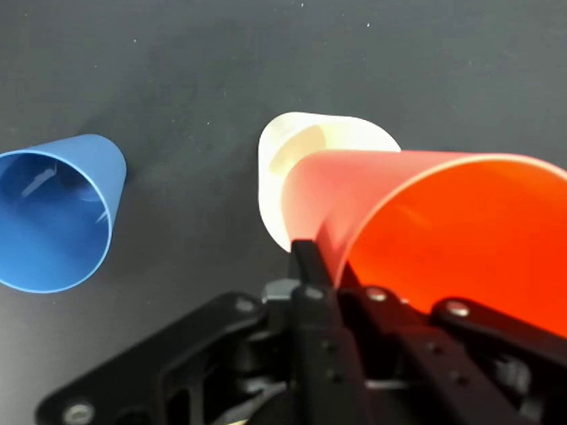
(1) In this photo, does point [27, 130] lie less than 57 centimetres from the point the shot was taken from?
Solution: yes
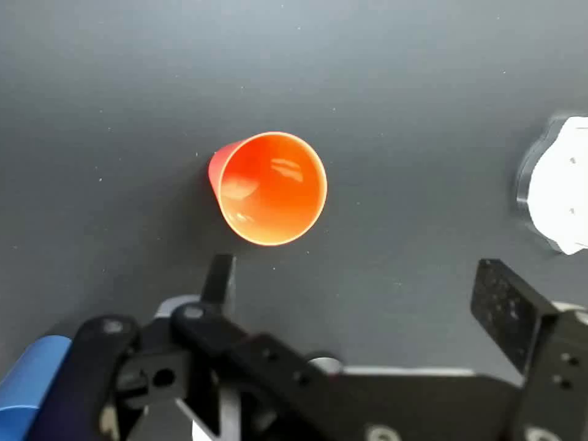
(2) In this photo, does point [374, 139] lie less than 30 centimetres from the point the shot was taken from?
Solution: no
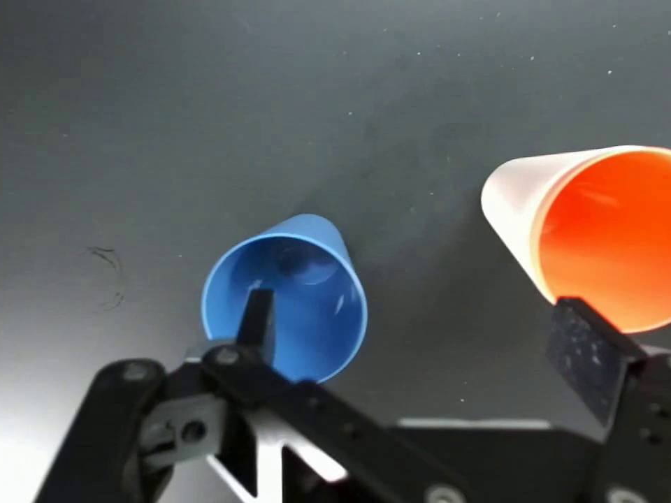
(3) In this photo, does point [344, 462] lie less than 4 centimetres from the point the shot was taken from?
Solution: no
